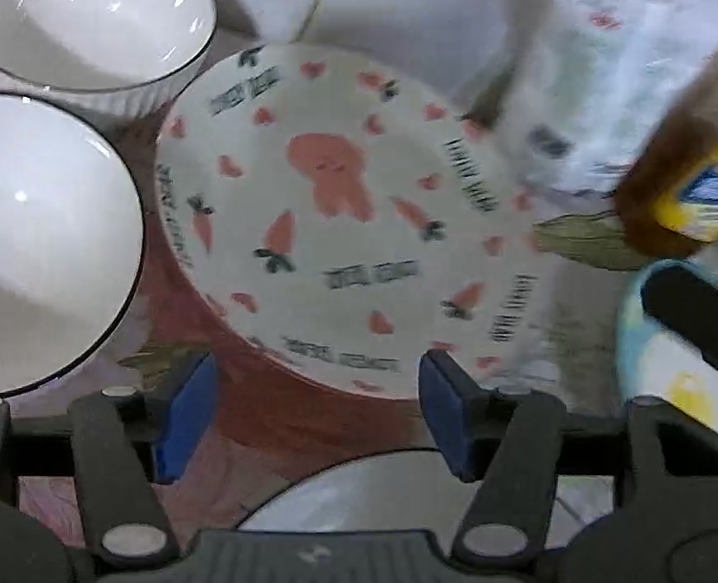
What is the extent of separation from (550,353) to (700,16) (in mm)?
229

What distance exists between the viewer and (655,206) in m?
0.40

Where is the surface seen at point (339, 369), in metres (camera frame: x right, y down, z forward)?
(-0.008, 0.033, 0.257)

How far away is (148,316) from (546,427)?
189mm

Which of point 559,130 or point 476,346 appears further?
point 559,130

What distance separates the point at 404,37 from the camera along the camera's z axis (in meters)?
0.36

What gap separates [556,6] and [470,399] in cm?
27.4

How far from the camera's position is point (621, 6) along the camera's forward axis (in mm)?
299

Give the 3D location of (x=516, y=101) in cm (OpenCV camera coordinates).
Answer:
(9.9, -11.5, 35.8)

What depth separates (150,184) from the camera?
0.877 feet

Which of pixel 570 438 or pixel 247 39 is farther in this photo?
pixel 247 39

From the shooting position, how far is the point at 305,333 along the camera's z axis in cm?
27.0

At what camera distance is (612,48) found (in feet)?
1.02

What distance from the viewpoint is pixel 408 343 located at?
0.29m

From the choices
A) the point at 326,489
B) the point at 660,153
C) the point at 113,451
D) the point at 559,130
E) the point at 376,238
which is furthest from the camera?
the point at 660,153

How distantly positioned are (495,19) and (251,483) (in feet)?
0.96

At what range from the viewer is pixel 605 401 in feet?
1.07

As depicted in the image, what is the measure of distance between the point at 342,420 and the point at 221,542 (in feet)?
0.65

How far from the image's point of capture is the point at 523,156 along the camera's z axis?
0.37 meters

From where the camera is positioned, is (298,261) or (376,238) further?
(376,238)

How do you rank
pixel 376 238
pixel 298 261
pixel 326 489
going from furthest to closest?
pixel 376 238 → pixel 298 261 → pixel 326 489

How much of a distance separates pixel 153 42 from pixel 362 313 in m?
0.17

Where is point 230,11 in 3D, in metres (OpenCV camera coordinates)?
(-0.077, -0.170, 0.342)
